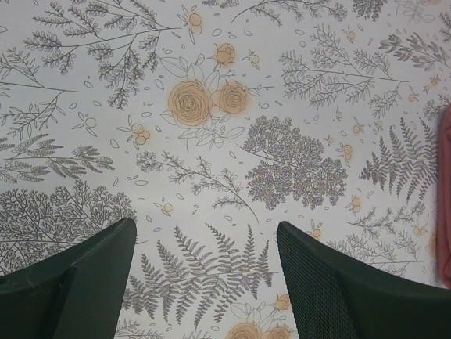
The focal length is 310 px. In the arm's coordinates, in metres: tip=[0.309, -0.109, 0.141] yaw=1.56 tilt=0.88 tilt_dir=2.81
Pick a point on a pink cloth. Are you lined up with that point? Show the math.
Pink cloth: pixel (449, 223)
Spot straight below the gripper: (155, 203)
Gap right in the picture: about 0.358 m
Gap up in the picture: about -0.035 m
Picture right, in the arm's axes = (cos(yaw), sin(yaw)) = (cos(1.56), sin(1.56)) = (0.011, 1.000)
Picture up, in the arm's axes = (-sin(yaw), cos(yaw)) = (-1.000, 0.011)
Move = gap right * picture right + gap up * picture up = 0.358 * (0.011, 1.000) + (-0.035) * (-1.000, 0.011) = (0.039, 0.358) m
Goal = tip + move = (0.309, -0.109) + (0.039, 0.358) = (0.348, 0.249) m
Length of the move = sqrt(0.039^2 + 0.358^2) = 0.360 m
Lined up (within 0.02 m)? 0.360 >= 0.02, so no
